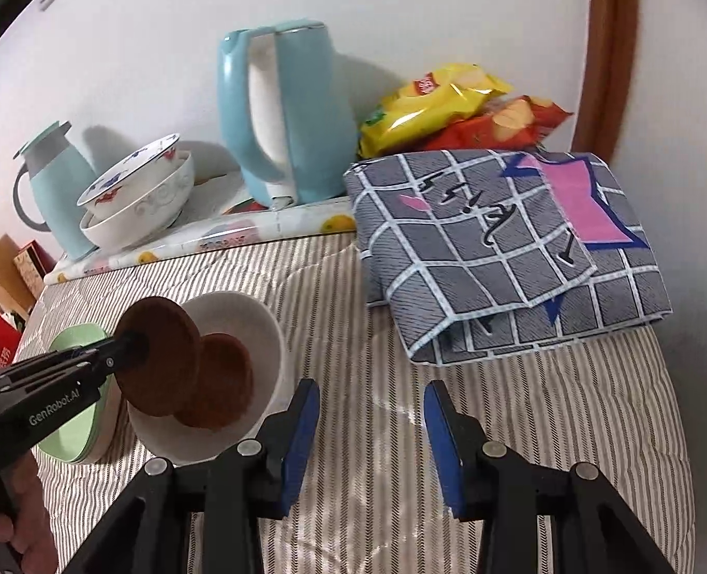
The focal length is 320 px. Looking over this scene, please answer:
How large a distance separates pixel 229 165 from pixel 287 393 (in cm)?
43.0

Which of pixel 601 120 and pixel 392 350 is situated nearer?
pixel 392 350

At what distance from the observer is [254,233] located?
31.5 centimetres

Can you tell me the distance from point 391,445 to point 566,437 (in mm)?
124

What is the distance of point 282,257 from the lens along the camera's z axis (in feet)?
1.026

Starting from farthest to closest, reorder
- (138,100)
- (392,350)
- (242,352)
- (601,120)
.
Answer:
1. (138,100)
2. (601,120)
3. (392,350)
4. (242,352)

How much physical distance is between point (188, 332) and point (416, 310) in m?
0.137

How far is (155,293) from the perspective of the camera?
31.7 centimetres

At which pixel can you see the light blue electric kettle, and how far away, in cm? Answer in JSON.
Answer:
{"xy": [283, 126], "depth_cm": 27.4}

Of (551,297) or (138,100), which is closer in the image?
(551,297)

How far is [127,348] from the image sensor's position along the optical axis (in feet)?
0.507

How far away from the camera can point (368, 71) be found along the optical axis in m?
0.362

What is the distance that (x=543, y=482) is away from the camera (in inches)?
2.37

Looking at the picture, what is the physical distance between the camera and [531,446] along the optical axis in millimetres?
167

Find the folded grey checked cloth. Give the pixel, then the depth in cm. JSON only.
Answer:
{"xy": [495, 245], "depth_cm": 23.2}

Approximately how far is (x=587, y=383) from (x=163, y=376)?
0.294 m

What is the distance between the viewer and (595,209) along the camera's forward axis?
21.8 cm

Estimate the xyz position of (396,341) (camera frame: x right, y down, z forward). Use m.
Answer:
(0.032, 0.041, 0.235)

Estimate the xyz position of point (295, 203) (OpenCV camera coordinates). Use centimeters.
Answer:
(-6.2, -9.0, 33.1)
